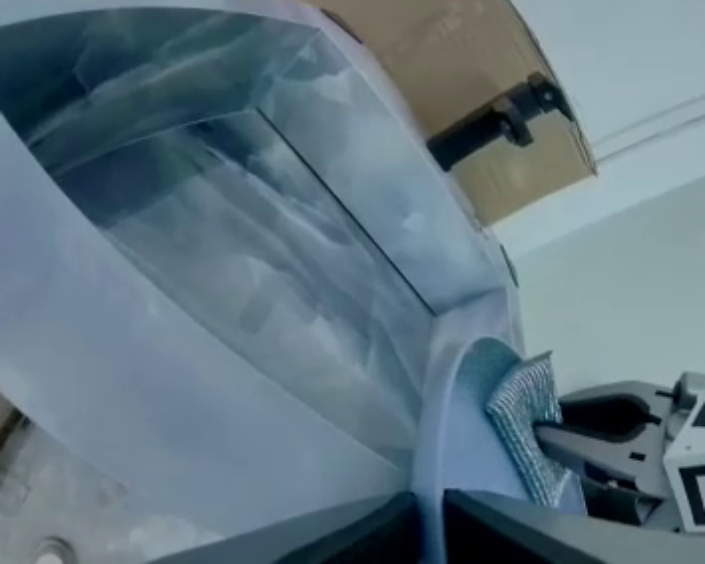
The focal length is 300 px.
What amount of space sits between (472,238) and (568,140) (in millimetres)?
236

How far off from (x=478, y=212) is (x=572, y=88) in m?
0.251

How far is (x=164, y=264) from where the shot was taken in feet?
0.714

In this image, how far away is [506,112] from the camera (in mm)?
254

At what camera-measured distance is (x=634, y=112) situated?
33.5 centimetres

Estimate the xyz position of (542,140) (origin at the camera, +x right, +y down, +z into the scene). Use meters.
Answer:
(0.278, -0.235, 0.402)

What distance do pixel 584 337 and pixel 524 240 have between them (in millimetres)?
603

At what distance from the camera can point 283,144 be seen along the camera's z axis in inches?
15.64

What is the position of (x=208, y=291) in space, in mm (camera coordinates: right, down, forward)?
(-111, 5, 231)

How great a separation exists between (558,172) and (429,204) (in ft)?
0.798

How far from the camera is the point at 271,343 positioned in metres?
0.246

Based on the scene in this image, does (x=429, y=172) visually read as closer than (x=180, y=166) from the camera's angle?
No

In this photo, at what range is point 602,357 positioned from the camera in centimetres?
81.7

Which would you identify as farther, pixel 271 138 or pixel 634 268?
pixel 634 268

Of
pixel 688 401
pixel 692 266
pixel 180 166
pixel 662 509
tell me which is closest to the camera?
pixel 662 509

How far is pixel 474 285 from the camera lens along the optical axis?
0.422 m

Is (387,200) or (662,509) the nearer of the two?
(662,509)

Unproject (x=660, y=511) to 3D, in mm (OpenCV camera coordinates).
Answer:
(185, 134, 87)

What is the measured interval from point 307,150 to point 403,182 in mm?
131

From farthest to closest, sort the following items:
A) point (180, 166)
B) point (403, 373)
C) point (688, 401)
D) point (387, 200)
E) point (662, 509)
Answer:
1. point (387, 200)
2. point (403, 373)
3. point (180, 166)
4. point (688, 401)
5. point (662, 509)

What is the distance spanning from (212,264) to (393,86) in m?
0.353

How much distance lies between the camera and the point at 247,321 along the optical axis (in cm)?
24.2

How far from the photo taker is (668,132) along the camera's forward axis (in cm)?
31.2
